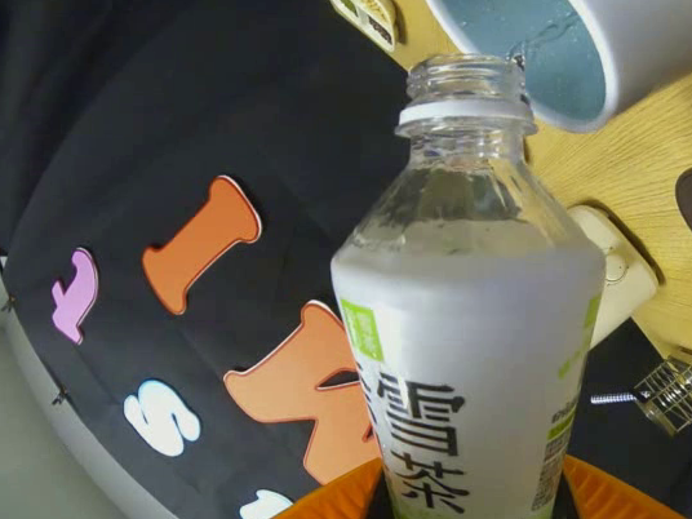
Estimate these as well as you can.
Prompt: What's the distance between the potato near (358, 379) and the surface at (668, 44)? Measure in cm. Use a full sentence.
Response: I can't see the potato here.

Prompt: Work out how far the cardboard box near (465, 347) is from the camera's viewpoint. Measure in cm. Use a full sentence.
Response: I'd need a view that shows the cardboard box, and this one doesn't.

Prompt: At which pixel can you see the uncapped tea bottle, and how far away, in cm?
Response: (470, 358), 7.3 centimetres

